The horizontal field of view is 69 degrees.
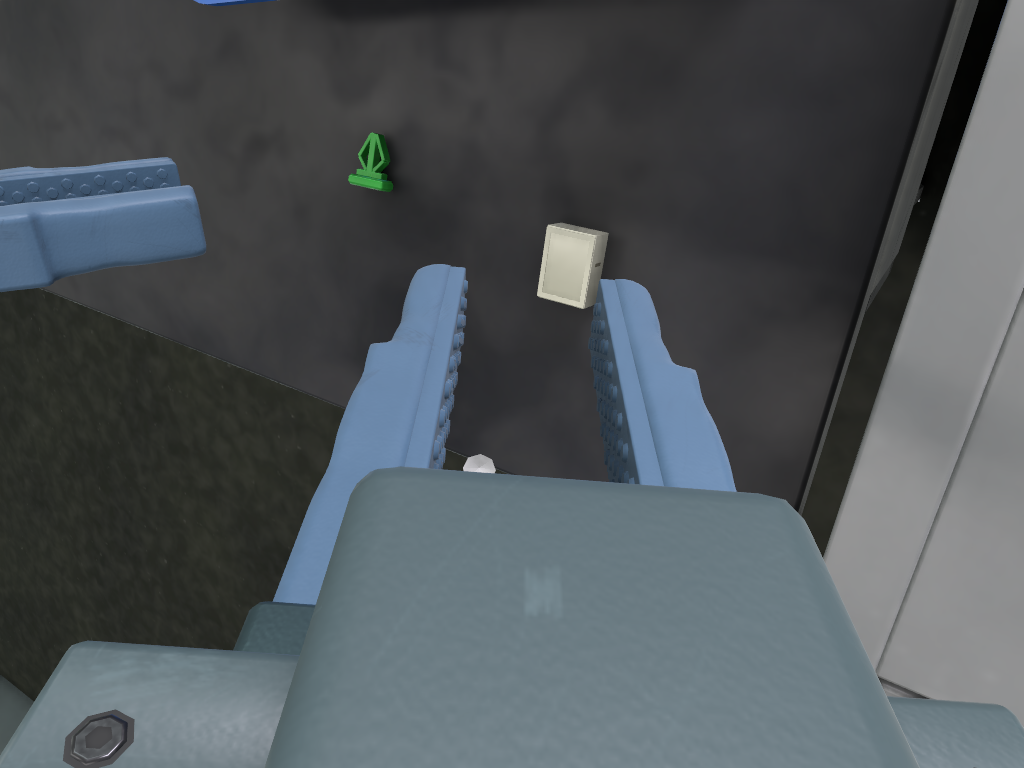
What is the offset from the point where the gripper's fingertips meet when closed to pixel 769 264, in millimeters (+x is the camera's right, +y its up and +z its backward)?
(65, 15, -32)

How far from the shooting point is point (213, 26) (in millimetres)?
278

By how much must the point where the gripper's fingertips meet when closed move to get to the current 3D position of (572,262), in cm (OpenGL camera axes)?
(1.4, 1.8, -5.1)

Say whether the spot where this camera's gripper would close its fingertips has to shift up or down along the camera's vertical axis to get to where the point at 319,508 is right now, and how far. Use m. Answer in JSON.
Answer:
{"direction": "down", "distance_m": 0.033}

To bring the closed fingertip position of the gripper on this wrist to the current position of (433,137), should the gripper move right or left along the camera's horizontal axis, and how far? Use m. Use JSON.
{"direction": "left", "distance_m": 0.029}

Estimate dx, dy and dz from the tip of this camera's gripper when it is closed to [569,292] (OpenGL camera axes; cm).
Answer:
(1.3, 1.0, -5.4)

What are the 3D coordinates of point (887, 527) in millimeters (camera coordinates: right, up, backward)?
(82, -31, -163)

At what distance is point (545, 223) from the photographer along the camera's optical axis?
230 mm

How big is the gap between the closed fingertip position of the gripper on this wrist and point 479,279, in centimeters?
8.3

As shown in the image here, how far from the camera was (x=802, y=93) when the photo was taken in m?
0.186

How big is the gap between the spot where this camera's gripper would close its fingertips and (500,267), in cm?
7.7

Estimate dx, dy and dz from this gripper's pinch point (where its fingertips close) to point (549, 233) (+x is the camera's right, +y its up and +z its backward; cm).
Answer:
(0.7, 2.7, -5.2)

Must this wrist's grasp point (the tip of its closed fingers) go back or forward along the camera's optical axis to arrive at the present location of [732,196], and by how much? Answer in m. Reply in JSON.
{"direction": "forward", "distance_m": 0.032}

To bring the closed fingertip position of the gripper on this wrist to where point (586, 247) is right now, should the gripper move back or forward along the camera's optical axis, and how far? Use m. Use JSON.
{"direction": "forward", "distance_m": 0.048}

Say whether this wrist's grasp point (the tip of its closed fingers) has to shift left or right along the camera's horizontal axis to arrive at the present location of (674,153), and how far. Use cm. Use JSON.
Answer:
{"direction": "right", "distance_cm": 4.1}

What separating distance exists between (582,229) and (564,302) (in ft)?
0.072

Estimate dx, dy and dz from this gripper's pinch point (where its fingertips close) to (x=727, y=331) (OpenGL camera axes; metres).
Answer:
(0.057, -0.003, -0.042)

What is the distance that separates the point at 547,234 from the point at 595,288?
22mm

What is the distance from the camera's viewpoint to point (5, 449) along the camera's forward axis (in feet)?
6.809

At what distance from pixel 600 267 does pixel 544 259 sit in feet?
0.055
